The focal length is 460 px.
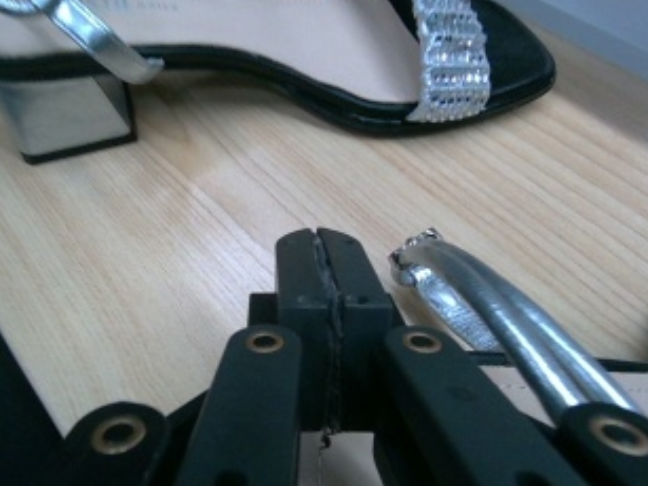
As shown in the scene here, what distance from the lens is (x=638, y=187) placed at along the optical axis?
0.663ft

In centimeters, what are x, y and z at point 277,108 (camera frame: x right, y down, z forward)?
(-2.1, -6.1, 20.7)

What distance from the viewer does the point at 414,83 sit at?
198 millimetres

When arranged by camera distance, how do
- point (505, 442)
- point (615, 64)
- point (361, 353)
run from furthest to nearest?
point (615, 64) → point (361, 353) → point (505, 442)

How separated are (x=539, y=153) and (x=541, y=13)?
91 millimetres

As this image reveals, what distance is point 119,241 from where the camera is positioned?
6.55 inches

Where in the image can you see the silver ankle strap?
(473, 309)

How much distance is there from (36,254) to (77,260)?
0.052 feet

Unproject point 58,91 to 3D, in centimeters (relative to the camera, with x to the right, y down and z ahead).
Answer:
(-9.8, -5.6, 15.9)

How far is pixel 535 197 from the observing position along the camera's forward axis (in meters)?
0.195

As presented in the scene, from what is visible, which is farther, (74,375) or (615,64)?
(615,64)

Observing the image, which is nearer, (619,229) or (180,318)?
(180,318)

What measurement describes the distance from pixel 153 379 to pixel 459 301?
99mm

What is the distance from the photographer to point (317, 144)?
0.652 ft

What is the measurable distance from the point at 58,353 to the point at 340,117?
14.1 centimetres

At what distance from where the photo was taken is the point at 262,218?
178 mm

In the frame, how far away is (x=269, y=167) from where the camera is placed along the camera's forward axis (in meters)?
0.190

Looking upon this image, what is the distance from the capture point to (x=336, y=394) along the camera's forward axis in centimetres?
8.0
